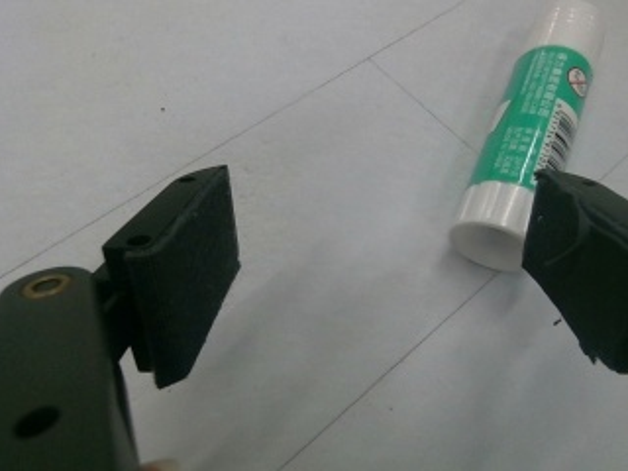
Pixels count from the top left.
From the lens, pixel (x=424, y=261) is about 13 centimeters away.
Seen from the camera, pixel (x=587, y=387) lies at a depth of 11 centimeters.
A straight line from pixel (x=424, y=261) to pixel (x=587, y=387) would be 5 centimeters long.
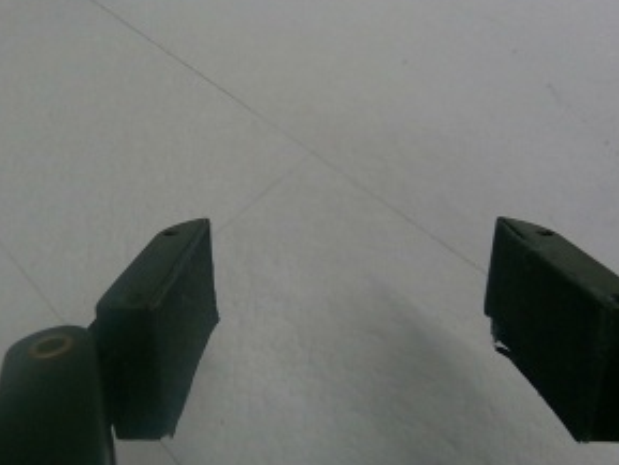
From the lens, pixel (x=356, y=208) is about 15 centimeters away.
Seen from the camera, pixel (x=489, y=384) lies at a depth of 12 centimeters.
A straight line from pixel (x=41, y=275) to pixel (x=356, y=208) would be 10 centimeters long.
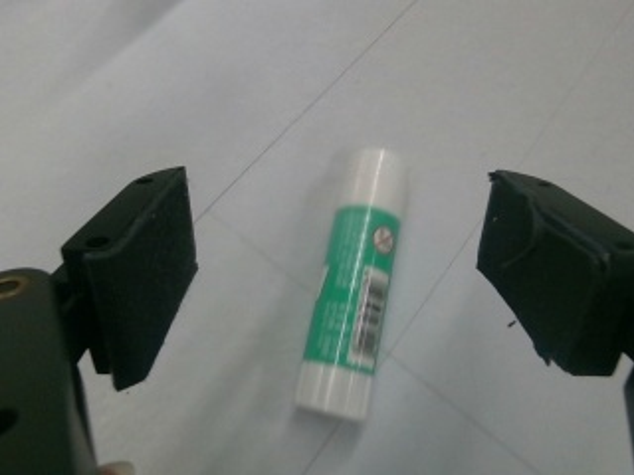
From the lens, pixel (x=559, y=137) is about 20 centimeters away.
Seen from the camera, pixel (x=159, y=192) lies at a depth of 9 centimeters.
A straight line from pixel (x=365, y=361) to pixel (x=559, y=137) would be 14 centimeters long.
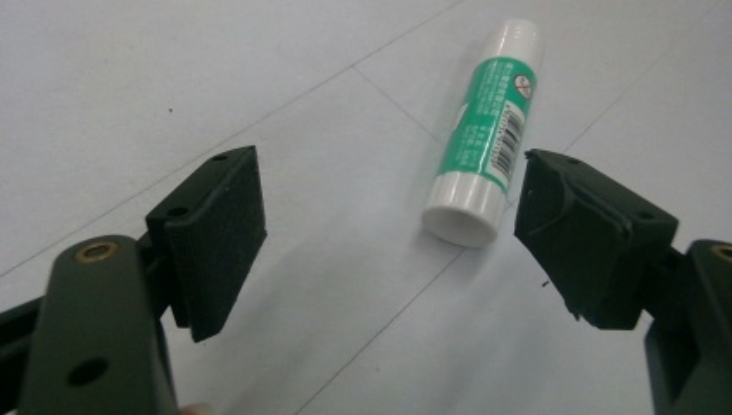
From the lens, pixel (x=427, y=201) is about 12 centimeters away.
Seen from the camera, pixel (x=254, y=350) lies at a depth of 11 centimeters.
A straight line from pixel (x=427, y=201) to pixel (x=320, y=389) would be 7 centimeters long.
